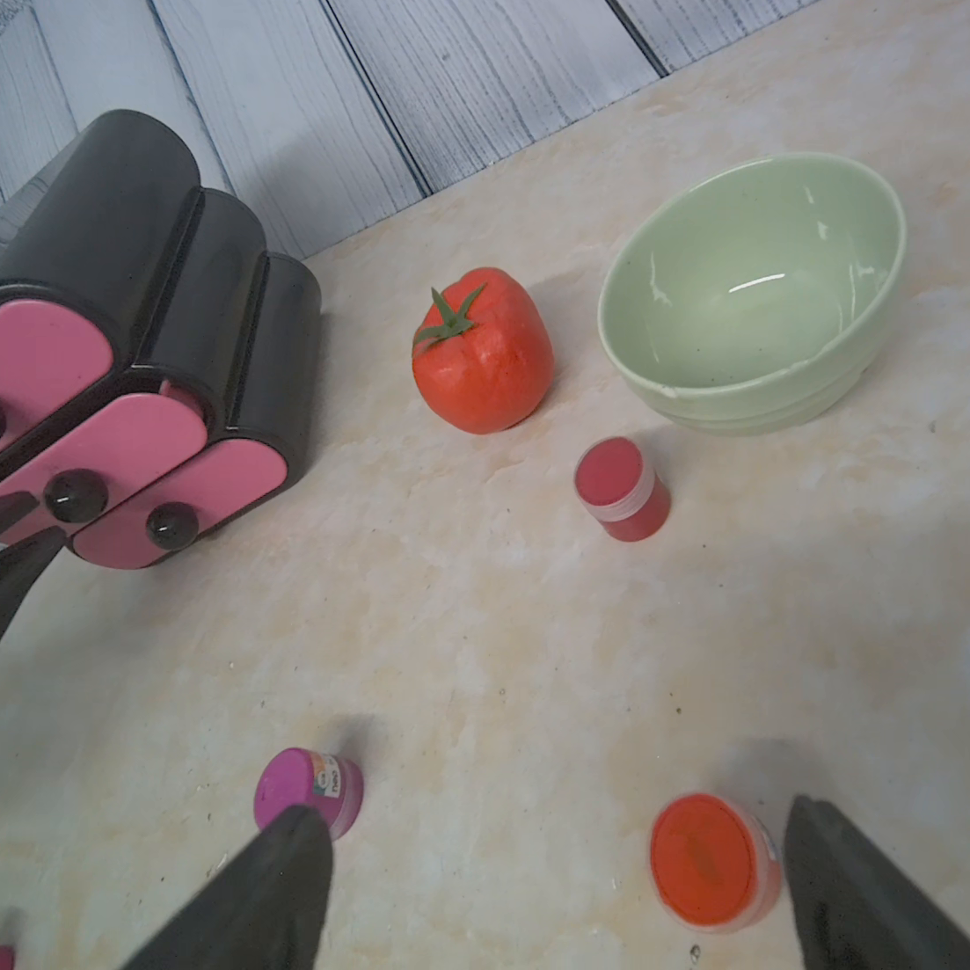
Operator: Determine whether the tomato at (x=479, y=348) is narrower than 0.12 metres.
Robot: yep
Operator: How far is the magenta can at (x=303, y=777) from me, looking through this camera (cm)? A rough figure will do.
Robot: 25 centimetres
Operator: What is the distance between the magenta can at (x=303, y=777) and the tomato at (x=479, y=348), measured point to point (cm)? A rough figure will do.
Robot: 19 centimetres
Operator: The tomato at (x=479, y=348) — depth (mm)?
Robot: 287 millimetres
